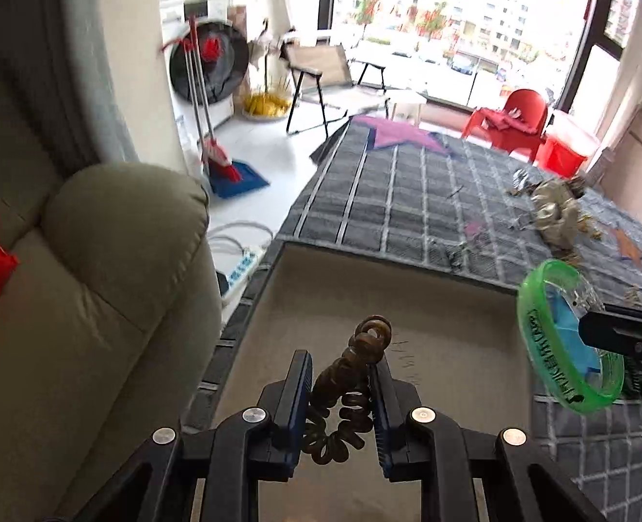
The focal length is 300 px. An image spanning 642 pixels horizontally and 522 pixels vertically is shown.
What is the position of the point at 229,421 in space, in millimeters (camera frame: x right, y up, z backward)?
(-26, -44, -73)

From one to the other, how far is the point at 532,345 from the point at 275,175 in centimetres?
135.1

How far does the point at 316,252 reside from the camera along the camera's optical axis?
0.798 ft

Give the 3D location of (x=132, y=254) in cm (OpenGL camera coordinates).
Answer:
(-26.8, 1.4, -36.5)

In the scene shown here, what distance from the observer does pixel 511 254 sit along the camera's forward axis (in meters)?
0.293

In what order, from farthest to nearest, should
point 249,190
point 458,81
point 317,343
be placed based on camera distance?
point 458,81 > point 249,190 > point 317,343

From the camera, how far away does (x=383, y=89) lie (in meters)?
1.452

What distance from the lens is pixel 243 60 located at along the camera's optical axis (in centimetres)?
137.9

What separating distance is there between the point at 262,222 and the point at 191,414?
0.999 m

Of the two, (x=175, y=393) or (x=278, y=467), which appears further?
(x=175, y=393)

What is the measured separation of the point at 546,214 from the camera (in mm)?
313

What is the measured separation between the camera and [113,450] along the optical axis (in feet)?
1.059

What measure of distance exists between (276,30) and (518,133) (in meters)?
1.541

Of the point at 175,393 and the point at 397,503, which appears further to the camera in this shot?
the point at 175,393

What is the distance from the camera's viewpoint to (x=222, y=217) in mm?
1152

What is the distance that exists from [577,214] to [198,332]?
0.630m

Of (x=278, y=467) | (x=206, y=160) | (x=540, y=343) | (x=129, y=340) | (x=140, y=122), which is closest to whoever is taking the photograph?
(x=278, y=467)

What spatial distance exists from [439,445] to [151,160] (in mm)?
1072

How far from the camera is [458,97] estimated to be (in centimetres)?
175.2

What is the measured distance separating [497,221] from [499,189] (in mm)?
89

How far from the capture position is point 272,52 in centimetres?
142.7

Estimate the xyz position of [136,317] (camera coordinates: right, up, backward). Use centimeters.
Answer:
(-26.0, -7.4, -35.7)

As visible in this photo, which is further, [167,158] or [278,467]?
[167,158]
